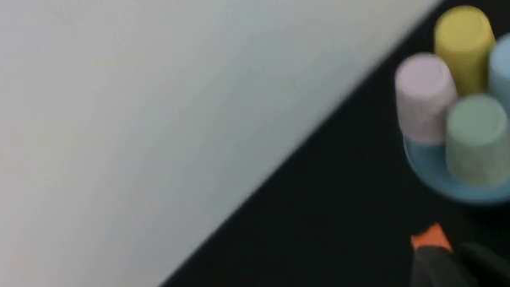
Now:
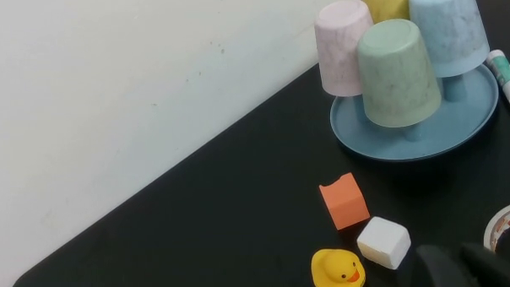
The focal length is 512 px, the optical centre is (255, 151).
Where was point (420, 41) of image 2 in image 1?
[507, 127]
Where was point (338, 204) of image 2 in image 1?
hidden
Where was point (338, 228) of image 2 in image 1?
hidden
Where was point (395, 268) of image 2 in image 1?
out of view
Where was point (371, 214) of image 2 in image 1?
hidden
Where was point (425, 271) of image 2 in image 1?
on the gripper
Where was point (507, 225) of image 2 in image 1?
out of view
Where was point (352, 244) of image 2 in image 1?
out of view
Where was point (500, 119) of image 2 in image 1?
out of view
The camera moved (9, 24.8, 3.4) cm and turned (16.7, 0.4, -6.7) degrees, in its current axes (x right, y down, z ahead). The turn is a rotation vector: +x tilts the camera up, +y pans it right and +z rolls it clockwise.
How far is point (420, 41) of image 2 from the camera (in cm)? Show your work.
Same point in image 1: (507, 127)
Lens distortion: small
Corrected for the turn = (507, 127) rotated by (-16.7, -0.4, 6.7) degrees = (504, 309)
Disparity in y = 309 - 41 = 268 px
Pixels from centre = 309 - 151 = 158 px
Depth = (focal length * move down - pixels from centre * move ahead) / disparity = (512 * 24.8 - 158 * 3.4) / 268 = (12697.6 - 537.2) / 268 = 12160.4 / 268 = 45.4 cm
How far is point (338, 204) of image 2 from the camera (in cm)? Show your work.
Same point in image 1: hidden, so can't triangulate
Depth ≈ 48.0 cm
